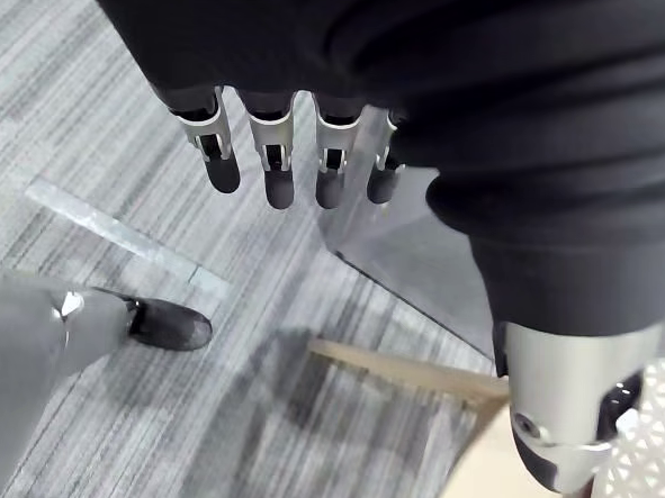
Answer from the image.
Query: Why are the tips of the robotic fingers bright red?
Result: The tips of the robotic fingers are not bright red; they are dark grey or black.
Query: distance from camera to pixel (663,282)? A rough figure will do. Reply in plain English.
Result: 7 cm from the camera.
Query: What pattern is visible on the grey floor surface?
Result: Stripes
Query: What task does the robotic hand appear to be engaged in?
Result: Reaching over the floor with open fingers
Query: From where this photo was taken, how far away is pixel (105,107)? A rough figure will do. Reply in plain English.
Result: Its depth is about 55 cm.
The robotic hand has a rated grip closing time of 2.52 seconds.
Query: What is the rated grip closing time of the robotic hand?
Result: 2.52 seconds
